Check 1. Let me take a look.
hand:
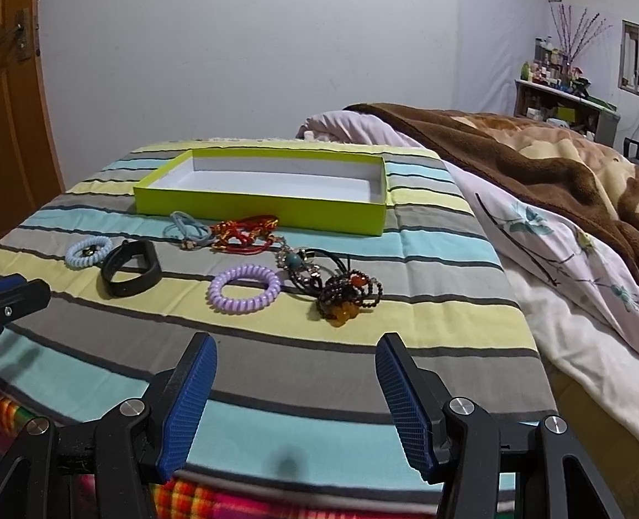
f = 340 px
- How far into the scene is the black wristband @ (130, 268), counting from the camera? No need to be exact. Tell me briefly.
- I'd estimate 271 millimeters.
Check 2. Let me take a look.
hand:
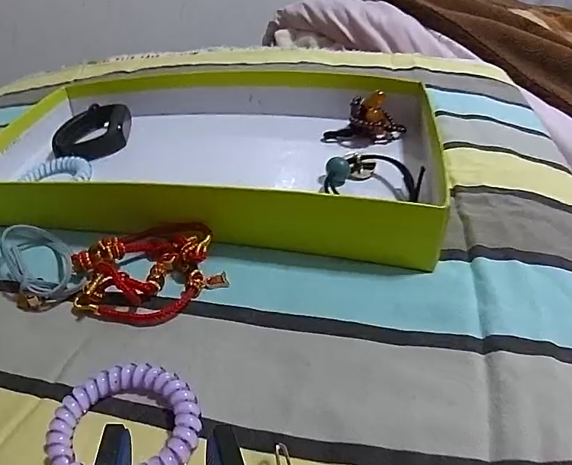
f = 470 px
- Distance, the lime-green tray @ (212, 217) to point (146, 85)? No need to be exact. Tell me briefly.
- Estimated: 182 millimeters.
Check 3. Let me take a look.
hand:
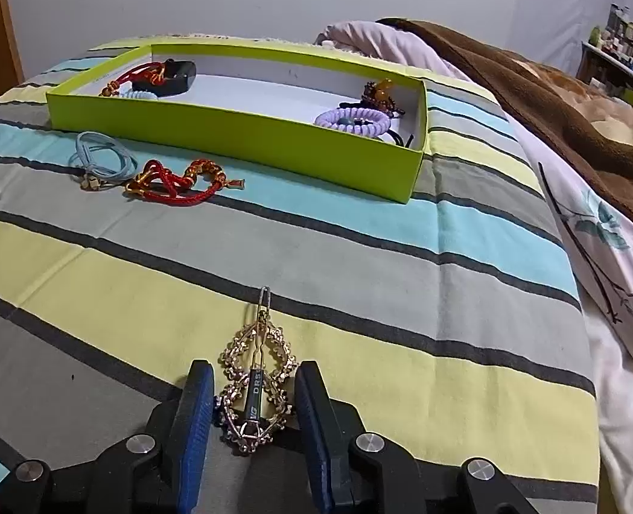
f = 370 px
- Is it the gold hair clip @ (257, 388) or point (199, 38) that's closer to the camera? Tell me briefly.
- The gold hair clip @ (257, 388), I think.
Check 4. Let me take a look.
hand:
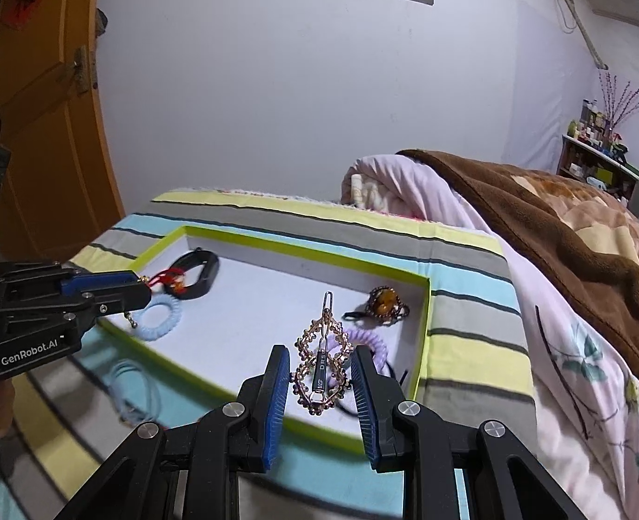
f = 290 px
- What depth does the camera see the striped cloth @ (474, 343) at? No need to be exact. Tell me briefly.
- Around 209 millimeters.
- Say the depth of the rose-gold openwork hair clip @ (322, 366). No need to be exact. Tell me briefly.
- Close to 120 millimeters.
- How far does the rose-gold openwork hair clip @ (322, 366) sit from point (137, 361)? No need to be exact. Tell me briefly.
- I'd say 175 millimeters.
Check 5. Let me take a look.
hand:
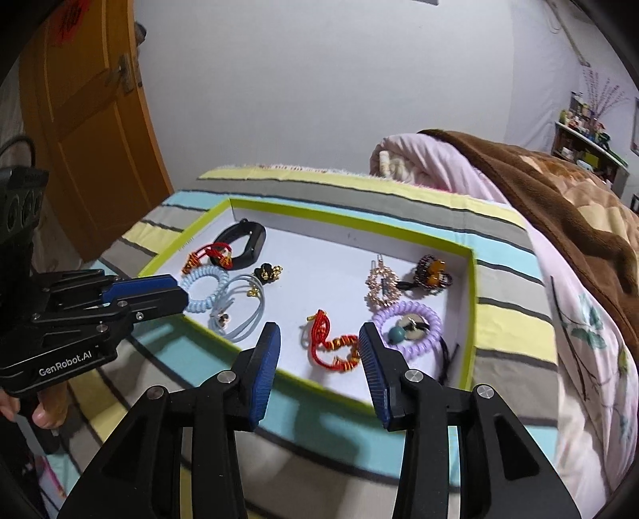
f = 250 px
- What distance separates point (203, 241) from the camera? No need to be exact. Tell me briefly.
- Somewhere near 265 millimeters.
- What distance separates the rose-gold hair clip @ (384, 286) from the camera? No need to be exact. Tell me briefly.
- It's 197 millimeters away.
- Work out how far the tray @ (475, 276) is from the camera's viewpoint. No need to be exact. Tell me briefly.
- Close to 163 millimeters.
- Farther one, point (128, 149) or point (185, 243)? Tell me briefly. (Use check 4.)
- Point (128, 149) is more distant.
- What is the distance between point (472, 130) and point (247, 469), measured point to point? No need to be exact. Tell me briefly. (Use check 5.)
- Estimated: 1722 millimeters.
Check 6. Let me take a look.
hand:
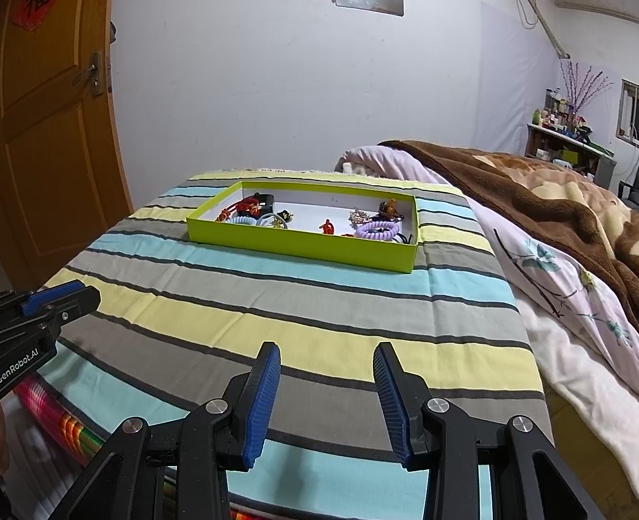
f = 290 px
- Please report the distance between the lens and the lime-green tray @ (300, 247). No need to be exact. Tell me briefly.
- Depth: 312 millimeters.
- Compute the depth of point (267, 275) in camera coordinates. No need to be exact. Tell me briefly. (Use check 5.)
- I'd estimate 212 millimeters.
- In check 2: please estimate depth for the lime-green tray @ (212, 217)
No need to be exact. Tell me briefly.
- Maybe 207 millimeters.
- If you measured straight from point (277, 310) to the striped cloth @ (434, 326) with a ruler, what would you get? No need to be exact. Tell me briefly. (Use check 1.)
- 111 millimeters or so.
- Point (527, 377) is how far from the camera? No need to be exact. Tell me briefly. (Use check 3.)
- It's roughly 135 millimeters from the lens.
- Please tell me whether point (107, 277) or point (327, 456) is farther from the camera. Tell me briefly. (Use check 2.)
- Point (107, 277), by depth.
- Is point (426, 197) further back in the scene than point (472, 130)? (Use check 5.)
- Nope.
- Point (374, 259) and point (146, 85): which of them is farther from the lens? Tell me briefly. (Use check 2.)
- My answer is point (146, 85).
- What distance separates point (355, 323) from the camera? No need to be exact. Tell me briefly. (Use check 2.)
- I'd estimate 179 millimeters.
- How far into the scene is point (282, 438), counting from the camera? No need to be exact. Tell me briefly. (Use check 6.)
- About 151 millimeters.
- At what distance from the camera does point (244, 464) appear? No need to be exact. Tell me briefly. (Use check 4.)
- 61 millimeters from the camera.
